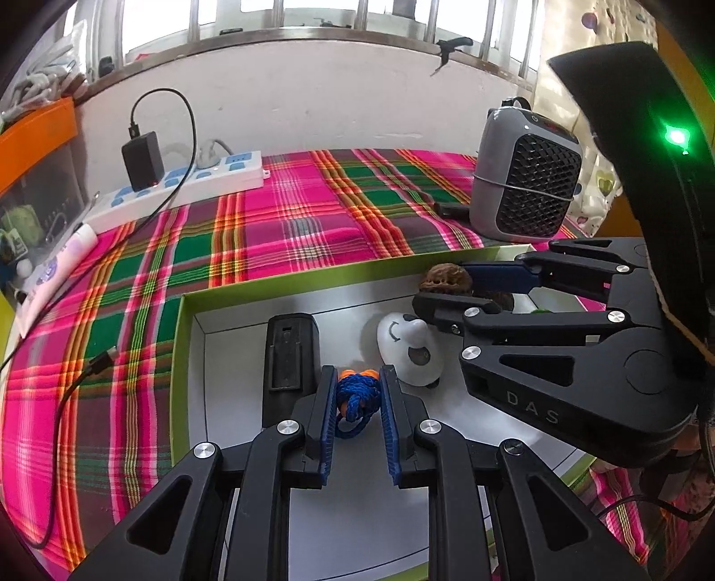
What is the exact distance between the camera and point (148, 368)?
0.13m

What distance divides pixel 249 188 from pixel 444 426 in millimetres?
297

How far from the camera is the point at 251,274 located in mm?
185

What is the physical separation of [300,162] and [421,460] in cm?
37.3

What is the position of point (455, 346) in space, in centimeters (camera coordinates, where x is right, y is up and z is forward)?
(5.8, -2.5, 15.7)

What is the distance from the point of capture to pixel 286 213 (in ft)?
0.79

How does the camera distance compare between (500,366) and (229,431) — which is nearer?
(500,366)

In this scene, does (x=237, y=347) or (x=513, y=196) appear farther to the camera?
(x=513, y=196)

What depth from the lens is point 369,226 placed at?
23.4 centimetres

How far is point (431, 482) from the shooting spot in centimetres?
6.4

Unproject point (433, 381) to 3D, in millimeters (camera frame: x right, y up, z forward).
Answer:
(38, -38, 130)

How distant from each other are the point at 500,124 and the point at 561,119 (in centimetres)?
52.0

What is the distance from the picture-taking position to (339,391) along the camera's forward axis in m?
0.11

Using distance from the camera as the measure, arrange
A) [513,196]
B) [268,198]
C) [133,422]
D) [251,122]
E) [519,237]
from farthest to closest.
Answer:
[251,122]
[268,198]
[519,237]
[513,196]
[133,422]

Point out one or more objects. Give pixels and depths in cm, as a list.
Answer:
- white egg-shaped toy (408,352): 12.9 cm
- black block (290,352): 12.3 cm

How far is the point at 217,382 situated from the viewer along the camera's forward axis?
0.13 m

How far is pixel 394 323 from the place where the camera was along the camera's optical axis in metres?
0.14

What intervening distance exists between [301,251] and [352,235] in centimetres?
4.5
